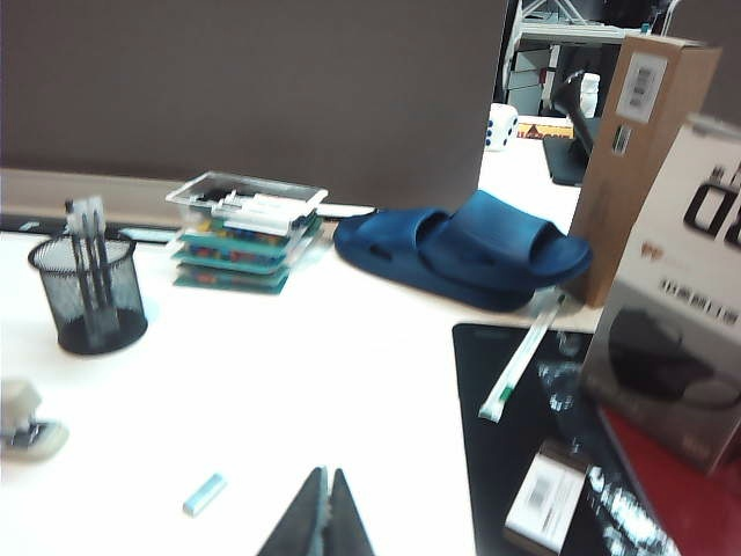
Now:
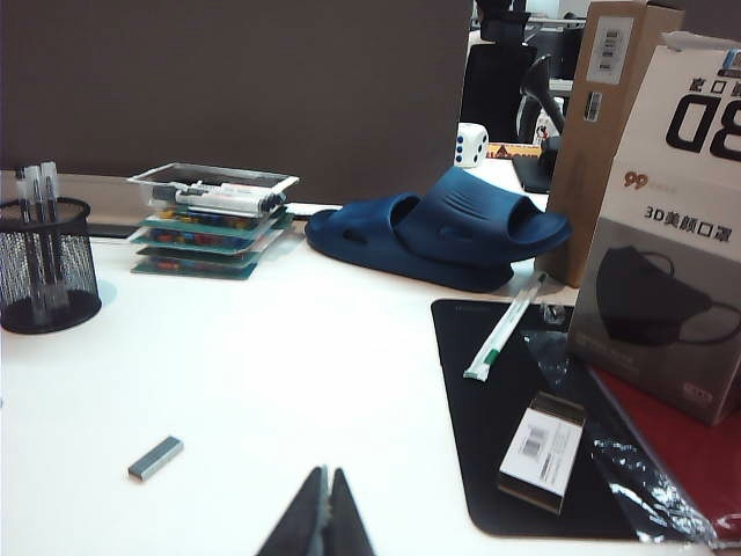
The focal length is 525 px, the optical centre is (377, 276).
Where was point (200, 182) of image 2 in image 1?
[234, 193]
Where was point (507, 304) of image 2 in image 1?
[525, 329]
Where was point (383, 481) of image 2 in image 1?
[404, 525]
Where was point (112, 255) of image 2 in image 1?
[153, 265]
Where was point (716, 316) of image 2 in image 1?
[717, 387]
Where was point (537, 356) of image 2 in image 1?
[549, 392]
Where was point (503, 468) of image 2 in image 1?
[509, 521]
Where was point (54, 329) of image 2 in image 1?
[107, 350]
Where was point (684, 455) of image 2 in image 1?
[675, 509]
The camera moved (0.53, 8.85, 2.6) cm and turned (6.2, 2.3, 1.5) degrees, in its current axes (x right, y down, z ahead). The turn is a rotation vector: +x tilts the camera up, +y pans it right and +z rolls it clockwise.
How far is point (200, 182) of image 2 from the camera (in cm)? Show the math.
Same point in image 1: (234, 193)
Lens distortion: small
Corrected for the turn = (234, 193) rotated by (-6.2, -2.3, -1.5) degrees = (211, 254)
Shift in y = 254 - 182 = 72 px
Pixels from centre = 254 - 276 = -22 px
Depth = (focal length * move down - pixels from centre * move ahead) / shift = (525 * 8.85 - (-22) * 2.6) / 72 = (4646.25 - (-57.2)) / 72 = 4703.45 / 72 = 65.3 cm
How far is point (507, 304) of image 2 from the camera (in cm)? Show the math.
Same point in image 1: (525, 329)
Lens distortion: small
Corrected for the turn = (525, 329) rotated by (-6.2, -2.3, -1.5) degrees = (507, 383)
Shift in y = 383 - 304 = 79 px
Pixels from centre = 383 - 276 = 107 px
Depth = (focal length * move down - pixels from centre * move ahead) / shift = (525 * 8.85 - 107 * 2.6) / 79 = (4646.25 - 278.2) / 79 = 4368.05 / 79 = 55.3 cm
